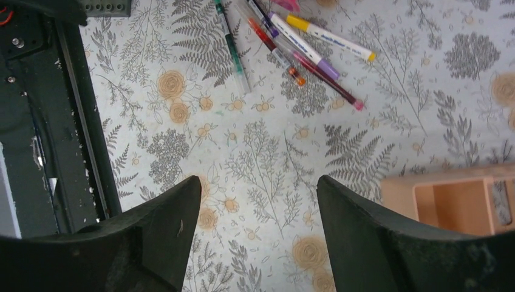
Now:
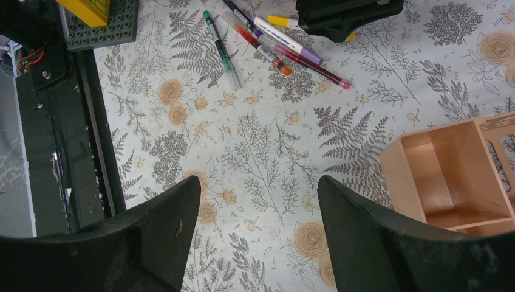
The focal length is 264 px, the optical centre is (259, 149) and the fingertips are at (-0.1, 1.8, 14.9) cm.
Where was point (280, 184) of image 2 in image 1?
[283, 198]
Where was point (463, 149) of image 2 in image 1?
[464, 194]
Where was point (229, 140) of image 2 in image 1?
[234, 148]
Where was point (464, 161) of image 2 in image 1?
[461, 202]
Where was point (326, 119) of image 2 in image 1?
[335, 138]
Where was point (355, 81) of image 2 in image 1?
[369, 102]
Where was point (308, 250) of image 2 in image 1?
[304, 262]
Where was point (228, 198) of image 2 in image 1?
[229, 206]
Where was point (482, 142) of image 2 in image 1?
[485, 194]
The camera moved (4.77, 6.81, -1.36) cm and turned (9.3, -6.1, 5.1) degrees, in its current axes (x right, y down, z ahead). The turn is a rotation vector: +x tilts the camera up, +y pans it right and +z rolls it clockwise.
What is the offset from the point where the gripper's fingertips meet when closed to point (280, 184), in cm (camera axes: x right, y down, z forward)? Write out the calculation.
Match in image 1: (283, 198)
Lens distortion: small
With the camera's turn undone = (283, 198) rotated by (-9.3, 6.1, -5.1) degrees = (320, 242)
Shift in y = 242 - 184 = 58 px
Pixels from centre = 242 - 149 = 93 px
Depth = (focal length * move down - pixels from centre * move ahead) / shift = (264 * 6.81 - 93 * (-1.36)) / 58 = (1797.84 - (-126.48)) / 58 = 1924.32 / 58 = 33.2 cm
Right of the camera ~ 2.5 cm
Down from the camera ~ 4.5 cm
From the fingertips = (right, down, depth) - fingertips = (2.5, 4.5, 33.2) - (-0.1, 1.8, 14.9) = (2.6, 2.7, 18.3) cm
If I closed now, would that point be between the fingertips? no
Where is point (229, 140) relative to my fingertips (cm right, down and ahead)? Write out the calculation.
Match in image 1: (234, 148)
Lens distortion: small
With the camera's turn undone = (234, 148) rotated by (-9.3, 6.1, -5.1) degrees = (264, 192)
Shift in y = 192 - 140 = 52 px
Pixels from centre = 192 - 149 = 43 px
Depth = (focal length * move down - pixels from centre * move ahead) / shift = (264 * 6.81 - 43 * (-1.36)) / 52 = (1797.84 - (-58.48)) / 52 = 1856.32 / 52 = 35.7 cm
Right of the camera ~ -4.2 cm
Down from the camera ~ -1.1 cm
From the fingertips = (right, down, depth) - fingertips = (-4.2, -1.1, 35.7) - (-0.1, 1.8, 14.9) = (-4.1, -2.9, 20.8) cm
If I closed now, would that point be between the fingertips? no
